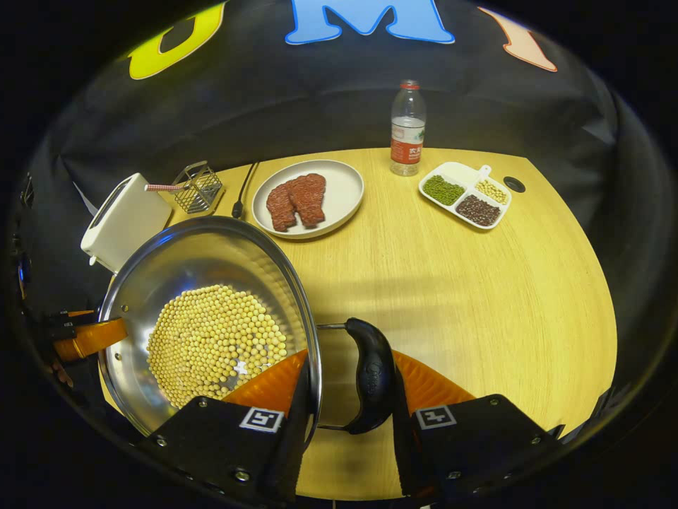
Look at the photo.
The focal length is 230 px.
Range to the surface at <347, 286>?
It's 0.310 metres away.
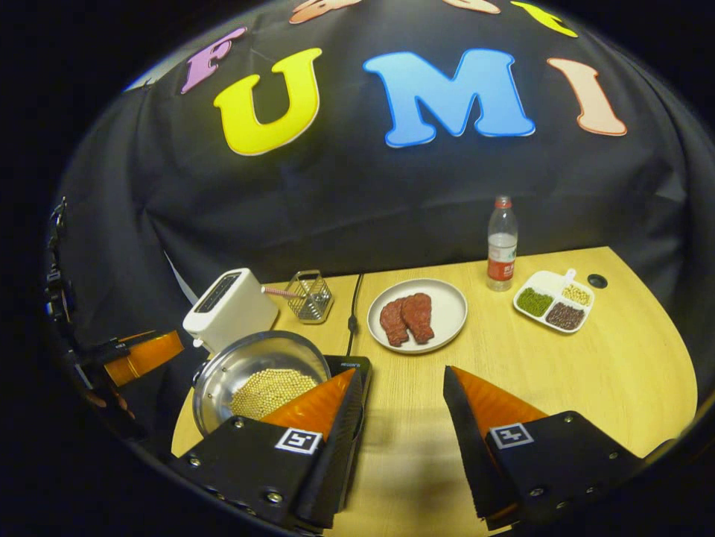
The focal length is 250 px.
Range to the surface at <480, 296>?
It's 0.476 metres away.
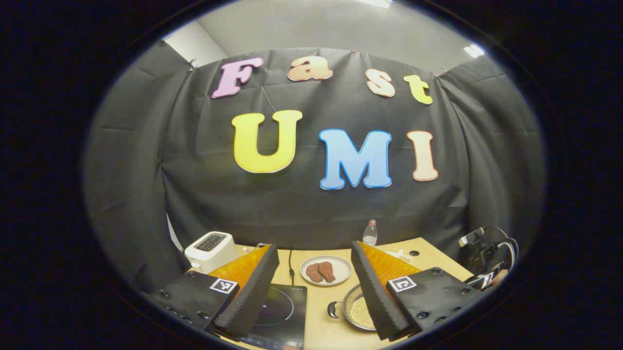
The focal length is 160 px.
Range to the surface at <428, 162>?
It's 0.716 metres away.
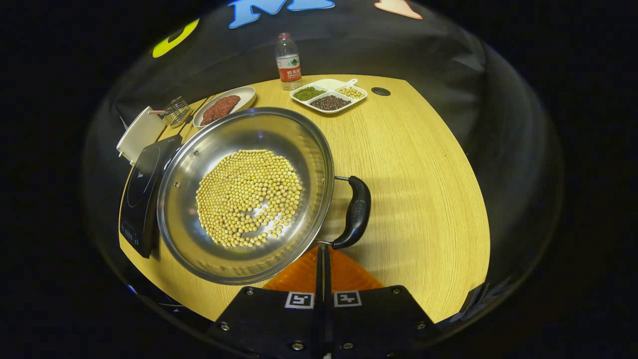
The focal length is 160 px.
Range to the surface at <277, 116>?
It's 0.224 metres away.
